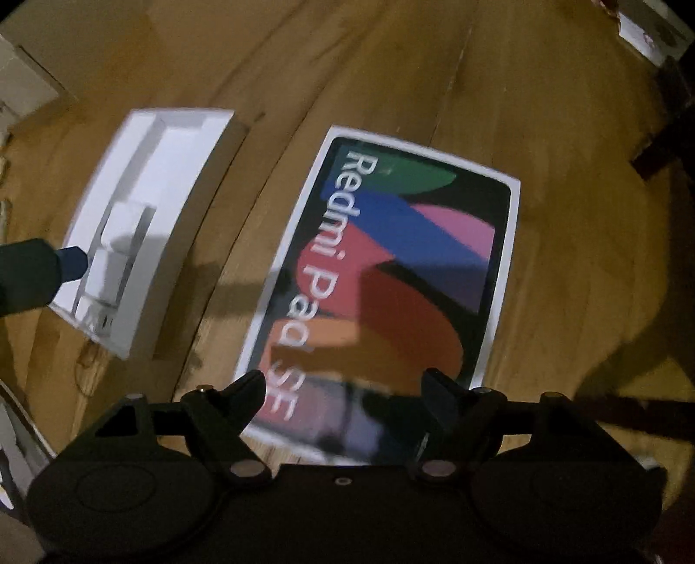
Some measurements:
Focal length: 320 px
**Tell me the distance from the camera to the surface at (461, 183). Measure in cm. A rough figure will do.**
roughly 24 cm

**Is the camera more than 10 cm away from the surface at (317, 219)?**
yes

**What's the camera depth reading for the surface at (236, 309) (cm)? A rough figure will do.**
roughly 26 cm

